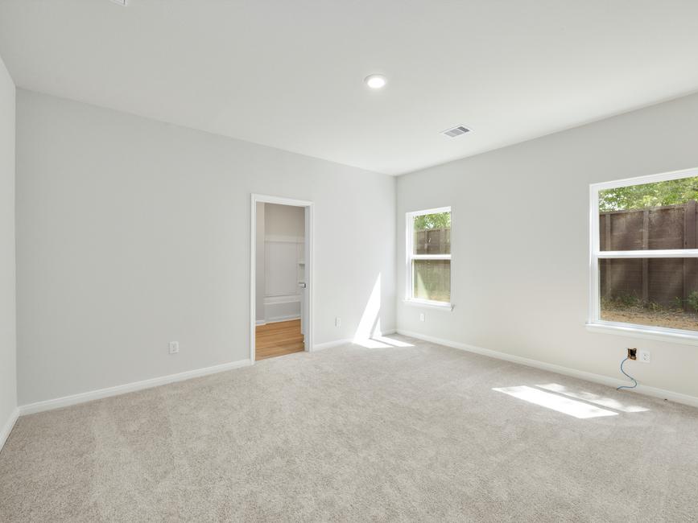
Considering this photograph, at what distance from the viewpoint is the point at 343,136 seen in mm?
3757

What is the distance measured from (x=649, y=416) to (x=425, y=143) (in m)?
3.33

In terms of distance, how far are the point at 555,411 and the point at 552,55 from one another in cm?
272

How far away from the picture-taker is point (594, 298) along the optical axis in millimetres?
3366

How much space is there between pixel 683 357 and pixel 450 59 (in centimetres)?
316

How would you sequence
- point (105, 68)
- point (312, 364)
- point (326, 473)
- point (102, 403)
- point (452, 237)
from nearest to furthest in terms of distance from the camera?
point (326, 473) → point (105, 68) → point (102, 403) → point (312, 364) → point (452, 237)

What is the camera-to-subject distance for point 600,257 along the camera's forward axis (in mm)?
3349

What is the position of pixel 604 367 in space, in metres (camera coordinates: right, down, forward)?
(2.55, 1.06, 3.26)

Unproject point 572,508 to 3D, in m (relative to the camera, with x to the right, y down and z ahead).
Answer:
(1.14, 1.26, 1.67)

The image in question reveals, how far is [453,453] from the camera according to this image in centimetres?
215

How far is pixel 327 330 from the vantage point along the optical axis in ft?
15.4

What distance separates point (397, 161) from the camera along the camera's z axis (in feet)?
15.5

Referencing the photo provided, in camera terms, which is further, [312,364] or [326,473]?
[312,364]

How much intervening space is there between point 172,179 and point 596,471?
13.6ft

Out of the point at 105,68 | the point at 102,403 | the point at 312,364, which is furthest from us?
the point at 312,364

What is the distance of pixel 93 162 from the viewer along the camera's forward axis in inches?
120

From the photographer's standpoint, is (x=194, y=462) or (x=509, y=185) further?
(x=509, y=185)

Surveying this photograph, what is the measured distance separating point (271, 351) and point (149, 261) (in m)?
1.97

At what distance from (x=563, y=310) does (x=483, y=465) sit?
7.39 feet

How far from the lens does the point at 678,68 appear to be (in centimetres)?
239

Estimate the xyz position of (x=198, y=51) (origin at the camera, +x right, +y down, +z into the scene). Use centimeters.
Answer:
(-101, -141, 227)

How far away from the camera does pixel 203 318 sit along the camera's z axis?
3.64 meters

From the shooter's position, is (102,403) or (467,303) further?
(467,303)
